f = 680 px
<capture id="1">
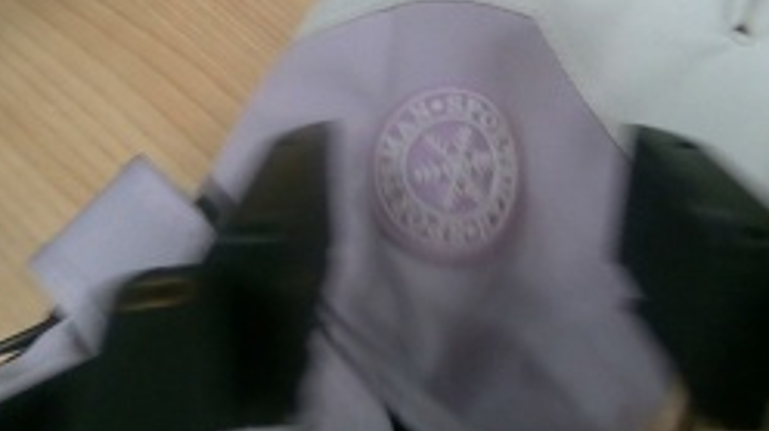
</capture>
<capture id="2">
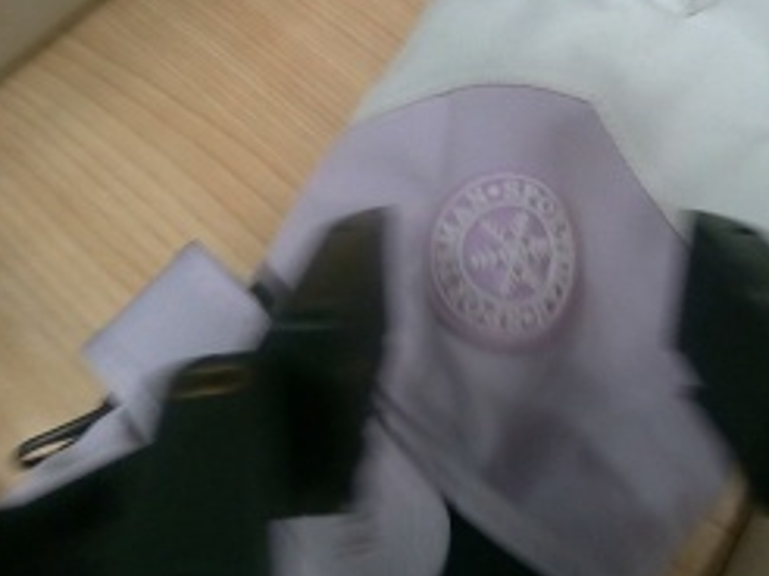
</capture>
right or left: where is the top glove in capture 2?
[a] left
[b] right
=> [b]
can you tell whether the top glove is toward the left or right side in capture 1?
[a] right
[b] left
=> [a]
